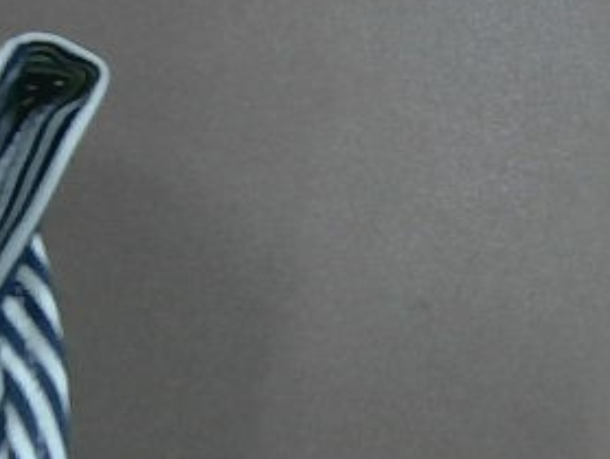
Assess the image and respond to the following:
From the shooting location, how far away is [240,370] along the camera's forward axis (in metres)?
0.207

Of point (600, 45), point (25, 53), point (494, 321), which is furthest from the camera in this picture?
point (600, 45)

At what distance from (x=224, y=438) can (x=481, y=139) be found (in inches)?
3.43

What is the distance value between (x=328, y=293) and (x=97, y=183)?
5.3 cm

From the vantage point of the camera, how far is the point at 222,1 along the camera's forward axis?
0.228 m

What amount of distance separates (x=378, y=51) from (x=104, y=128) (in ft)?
0.208

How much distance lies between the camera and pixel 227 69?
0.735 feet

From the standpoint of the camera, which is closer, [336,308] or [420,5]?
[336,308]

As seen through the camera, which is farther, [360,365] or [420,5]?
[420,5]

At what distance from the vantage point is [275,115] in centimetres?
22.2

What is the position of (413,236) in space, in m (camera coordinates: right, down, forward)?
(0.024, 0.001, 0.219)

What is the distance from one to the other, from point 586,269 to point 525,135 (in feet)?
0.109

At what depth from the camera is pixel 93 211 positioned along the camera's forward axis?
0.696 ft

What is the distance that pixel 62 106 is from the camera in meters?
0.200

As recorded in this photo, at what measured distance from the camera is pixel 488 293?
218 millimetres

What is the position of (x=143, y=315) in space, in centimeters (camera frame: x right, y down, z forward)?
(-3.3, 1.8, 20.8)

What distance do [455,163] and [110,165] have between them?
0.075m

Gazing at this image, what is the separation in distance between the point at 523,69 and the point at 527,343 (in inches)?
2.52

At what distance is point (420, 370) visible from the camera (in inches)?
8.32

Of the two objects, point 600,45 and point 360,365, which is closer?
point 360,365

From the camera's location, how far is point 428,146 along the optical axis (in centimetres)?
22.5

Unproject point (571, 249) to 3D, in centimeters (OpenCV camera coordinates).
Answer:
(5.9, 0.4, 22.3)

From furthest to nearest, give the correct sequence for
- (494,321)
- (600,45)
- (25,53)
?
(600,45) > (494,321) > (25,53)
